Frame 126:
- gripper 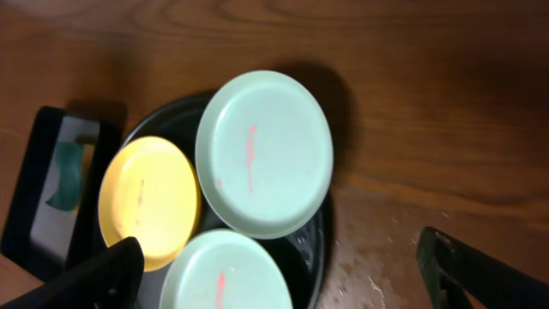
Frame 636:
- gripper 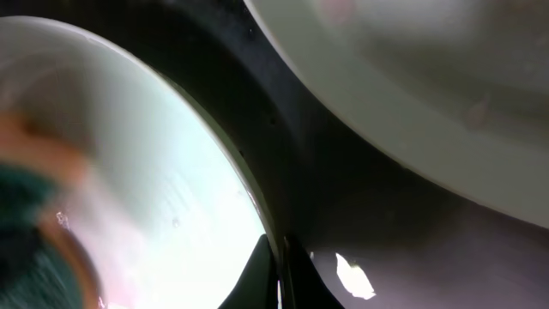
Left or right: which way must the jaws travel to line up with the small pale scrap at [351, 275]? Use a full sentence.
Horizontally, the small pale scrap at [351, 275] is offset from the gripper to the right.
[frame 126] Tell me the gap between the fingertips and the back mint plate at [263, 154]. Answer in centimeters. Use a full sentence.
The gap from the gripper tips to the back mint plate at [263, 154] is around 24.4 cm.
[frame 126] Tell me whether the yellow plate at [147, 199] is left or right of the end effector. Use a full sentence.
Relative to the gripper, the yellow plate at [147, 199] is on the left.
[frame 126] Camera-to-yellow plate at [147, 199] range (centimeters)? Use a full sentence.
The distance from the camera to the yellow plate at [147, 199] is 41.3 cm.
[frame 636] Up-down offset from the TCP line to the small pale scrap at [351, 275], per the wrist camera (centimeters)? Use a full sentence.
In the gripper's frame, the small pale scrap at [351, 275] sits relative to its pointing line, up or down, at 0.8 cm down.
